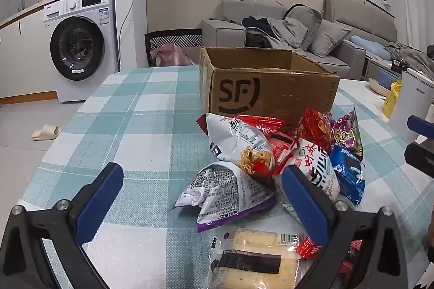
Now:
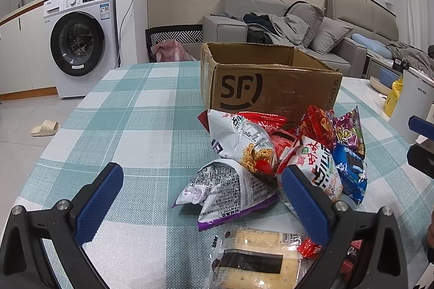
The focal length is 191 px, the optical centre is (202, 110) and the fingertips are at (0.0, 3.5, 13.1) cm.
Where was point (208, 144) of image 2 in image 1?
[206, 147]
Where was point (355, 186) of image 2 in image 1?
[353, 187]
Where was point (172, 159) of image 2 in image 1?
[172, 162]
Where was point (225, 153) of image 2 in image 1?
[223, 155]
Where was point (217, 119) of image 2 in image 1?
[215, 122]
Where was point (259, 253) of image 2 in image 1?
[258, 254]
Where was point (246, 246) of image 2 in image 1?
[244, 246]
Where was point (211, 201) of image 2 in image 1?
[209, 202]
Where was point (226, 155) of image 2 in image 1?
[224, 158]
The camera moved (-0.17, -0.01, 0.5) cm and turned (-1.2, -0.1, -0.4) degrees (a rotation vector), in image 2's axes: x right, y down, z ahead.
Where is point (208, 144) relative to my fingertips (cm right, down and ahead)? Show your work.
Same point in image 1: (206, 147)
Lens distortion: small
With the camera's turn undone = (206, 147) rotated by (1.2, 0.1, 0.4) degrees = (206, 143)
Shift in x = 206 − 208 = -2 px, too small to triangulate
Depth ≈ 31.4 cm
Right of the camera = (x − centre x) × depth ÷ focal length = (208 − 202) × 31.4 ÷ 191 = 1.0 cm
Down from the camera = (y − centre y) × depth ÷ focal length = (144 − 110) × 31.4 ÷ 191 = 5.6 cm
Offset = (right, down, depth) − fingertips = (1.0, 5.6, 31.4) − (0.0, 3.5, 13.1) = (1.0, 2.1, 18.3) cm
Is that point where the fingertips would close? no
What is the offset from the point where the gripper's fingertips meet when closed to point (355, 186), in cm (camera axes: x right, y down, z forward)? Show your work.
Same point in image 1: (353, 187)
Lens distortion: too large to triangulate
Depth ≈ 17.4 cm
Right of the camera ≈ 20.0 cm
Down from the camera ≈ 10.0 cm
Offset = (right, down, depth) − fingertips = (20.0, 10.0, 17.4) − (0.0, 3.5, 13.1) = (20.0, 6.5, 4.3) cm
Is that point where the fingertips would close? no
